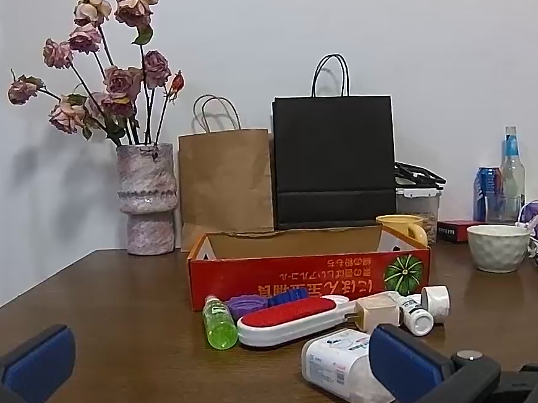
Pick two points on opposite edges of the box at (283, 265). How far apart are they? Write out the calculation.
Real span ~ 32.7 cm
Edge pixels: (188, 273), (429, 255)
Span in the image = sqrt((429 - 188)**2 + (273 - 255)**2) = 242 px
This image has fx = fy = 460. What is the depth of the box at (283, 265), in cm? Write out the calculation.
Depth = focal length * real span / span in the image = 460 * 32.7 / 242 = 62.2 cm
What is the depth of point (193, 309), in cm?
61.7
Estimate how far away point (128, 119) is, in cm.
96.5
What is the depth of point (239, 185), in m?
1.005
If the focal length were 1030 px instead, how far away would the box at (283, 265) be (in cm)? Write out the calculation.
Depth = focal length * real span / span in the image = 1030 * 32.7 / 242 = 139.2 cm
